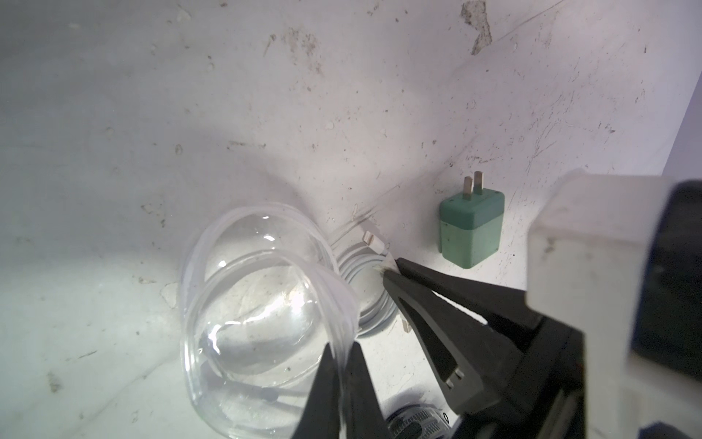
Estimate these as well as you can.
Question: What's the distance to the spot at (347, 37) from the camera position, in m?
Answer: Depth: 0.122 meters.

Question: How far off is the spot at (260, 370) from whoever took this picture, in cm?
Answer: 13.7 centimeters, roughly.

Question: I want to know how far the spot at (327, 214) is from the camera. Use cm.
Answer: That's 14.1 centimeters.

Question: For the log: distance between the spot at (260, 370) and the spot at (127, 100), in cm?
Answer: It's about 13.3 centimeters.

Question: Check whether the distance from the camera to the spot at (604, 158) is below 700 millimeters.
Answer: Yes

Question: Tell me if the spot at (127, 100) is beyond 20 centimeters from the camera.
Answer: No

